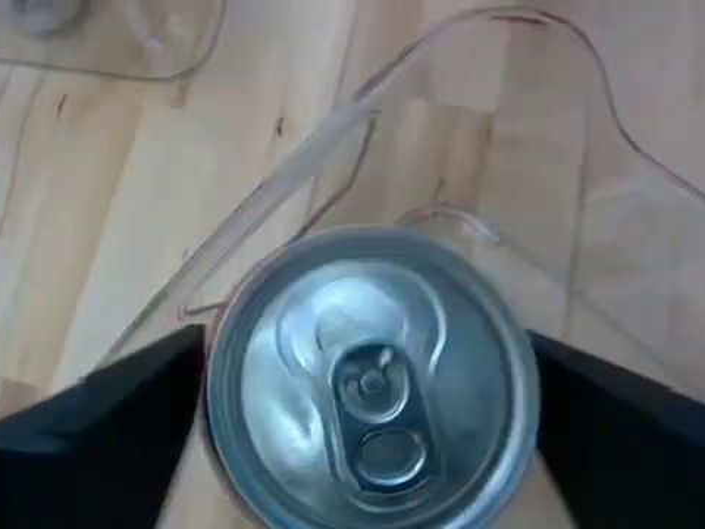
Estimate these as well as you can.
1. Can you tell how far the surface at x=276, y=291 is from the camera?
3.5 in
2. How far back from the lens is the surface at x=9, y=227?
8.9 in
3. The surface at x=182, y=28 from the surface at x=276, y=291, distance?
8.9 in
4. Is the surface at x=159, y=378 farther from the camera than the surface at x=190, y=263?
Nope
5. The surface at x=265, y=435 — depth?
3.3 in
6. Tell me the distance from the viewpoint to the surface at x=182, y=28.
9.9 in
